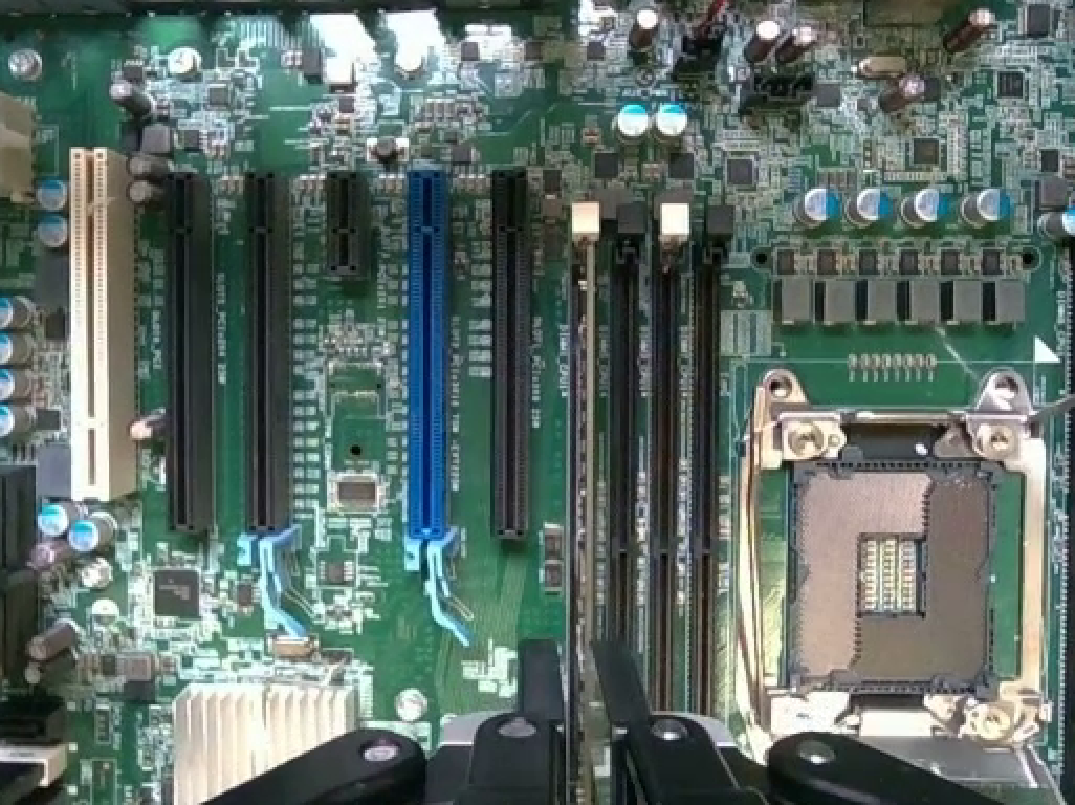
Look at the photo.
If the bare processor socket and the ram swapped places, which way would the ram have to move across the image, right or left?
right
After turning the image 90 degrees counterclockwise, is the ram above or below the bare processor socket?
below
